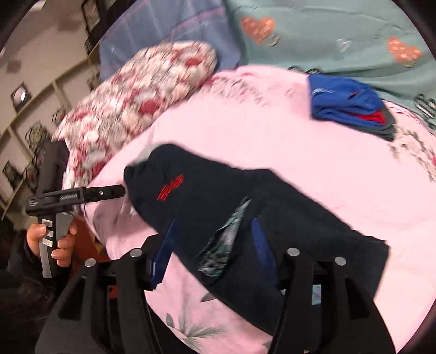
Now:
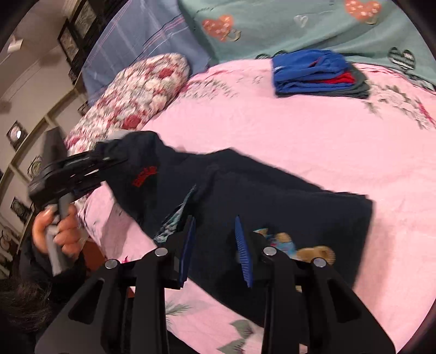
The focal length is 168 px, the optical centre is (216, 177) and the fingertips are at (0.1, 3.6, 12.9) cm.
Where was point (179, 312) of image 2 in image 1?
[210, 335]
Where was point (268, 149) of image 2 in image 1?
[302, 174]
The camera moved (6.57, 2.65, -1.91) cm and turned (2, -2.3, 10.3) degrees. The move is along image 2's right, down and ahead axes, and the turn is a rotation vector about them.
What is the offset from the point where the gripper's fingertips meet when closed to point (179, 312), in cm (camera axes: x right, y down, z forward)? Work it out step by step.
Same point in image 1: (210, 335)
Lens distortion: too large to triangulate
Depth by eye ≈ 13.4 cm
Right of the camera ≈ -3.9 cm
Down from the camera ≈ 14.6 cm
Offset = (right, down, depth) − fingertips = (-3.9, 14.6, 13.4) − (0.1, 3.6, 12.9) = (-4.0, 11.0, 0.5) cm
If I closed now, would that point be between the fingertips? no
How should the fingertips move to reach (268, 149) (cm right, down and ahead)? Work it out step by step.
Same point in image 1: (302, 174)
Lens distortion: too large to triangulate
Depth by eye ≈ 26.6 cm
Right of the camera ≈ 8.6 cm
Down from the camera ≈ -4.7 cm
Offset = (right, down, depth) − fingertips = (8.6, -4.7, 26.6) − (0.1, 3.6, 12.9) = (8.5, -8.3, 13.7) cm
If I closed now, would that point be between the fingertips? no
